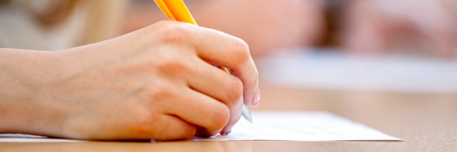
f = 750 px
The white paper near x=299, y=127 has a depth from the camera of 0.55 meters.
